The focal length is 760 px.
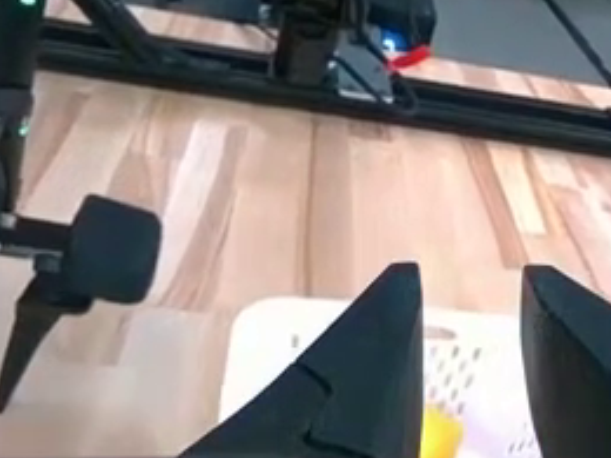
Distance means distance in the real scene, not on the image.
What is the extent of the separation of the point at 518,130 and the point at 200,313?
386 millimetres

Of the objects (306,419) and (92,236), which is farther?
(92,236)

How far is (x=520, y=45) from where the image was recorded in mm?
3582

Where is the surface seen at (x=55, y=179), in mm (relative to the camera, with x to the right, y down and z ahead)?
(-169, -35, 552)

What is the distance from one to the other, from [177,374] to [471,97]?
1.490 feet

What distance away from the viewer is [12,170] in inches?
13.61

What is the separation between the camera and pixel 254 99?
690 millimetres

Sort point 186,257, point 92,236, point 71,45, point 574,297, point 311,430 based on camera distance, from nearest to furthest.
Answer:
1. point 311,430
2. point 574,297
3. point 92,236
4. point 186,257
5. point 71,45

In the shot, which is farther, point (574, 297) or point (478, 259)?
point (478, 259)

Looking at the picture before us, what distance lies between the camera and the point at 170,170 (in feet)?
1.92

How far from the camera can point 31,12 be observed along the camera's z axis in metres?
0.32

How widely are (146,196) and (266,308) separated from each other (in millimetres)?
222

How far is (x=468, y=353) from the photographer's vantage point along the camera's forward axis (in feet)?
1.15

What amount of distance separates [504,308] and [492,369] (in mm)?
157

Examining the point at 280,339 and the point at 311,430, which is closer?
the point at 311,430

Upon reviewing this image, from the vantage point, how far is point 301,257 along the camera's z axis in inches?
20.53

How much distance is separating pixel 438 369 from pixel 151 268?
137mm

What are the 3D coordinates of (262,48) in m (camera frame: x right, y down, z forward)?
(-0.041, -0.180, 0.763)

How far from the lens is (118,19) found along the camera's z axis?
664 mm

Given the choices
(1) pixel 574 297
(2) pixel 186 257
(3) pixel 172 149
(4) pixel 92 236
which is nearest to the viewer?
(1) pixel 574 297

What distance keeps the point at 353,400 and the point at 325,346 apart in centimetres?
1.2

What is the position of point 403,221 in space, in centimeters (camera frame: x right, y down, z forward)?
(7.5, -0.6, 57.4)

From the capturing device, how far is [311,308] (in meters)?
0.36
